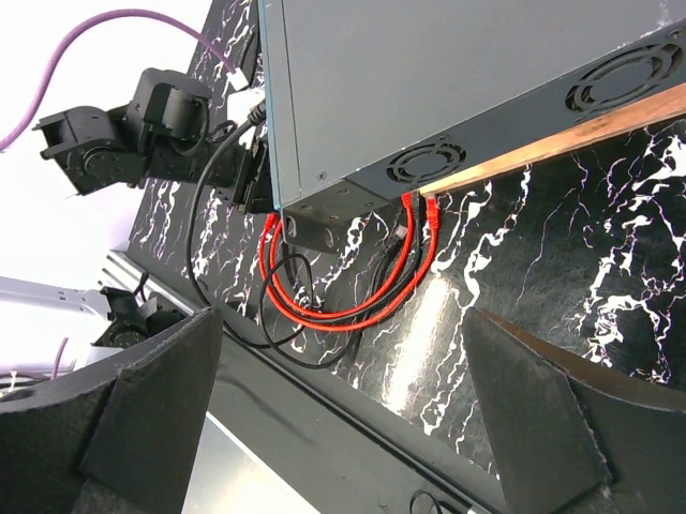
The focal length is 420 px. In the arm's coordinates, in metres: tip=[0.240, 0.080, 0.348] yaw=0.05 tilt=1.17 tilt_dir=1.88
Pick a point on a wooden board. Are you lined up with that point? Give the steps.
Wooden board: pixel (662, 106)
Where the gripper would land, going straight down: (521, 342)
Error right in the picture ≈ 0.148 m
Error up in the picture ≈ 0.211 m
Picture right, in the arm's axes = (cos(yaw), sin(yaw)) = (cos(0.05), sin(0.05)) = (0.999, 0.050)
Picture up, in the arm's axes = (-sin(yaw), cos(yaw)) = (-0.050, 0.999)
Move = error right * picture right + error up * picture up = 0.148 * (0.999, 0.050) + 0.211 * (-0.050, 0.999) = (0.137, 0.218) m
Goal = tip + move = (0.240, 0.080) + (0.137, 0.218) = (0.377, 0.298) m
Distance to move = sqrt(0.137^2 + 0.218^2) = 0.257 m
Lined up (within 0.02 m)? 0.257 >= 0.02, so no
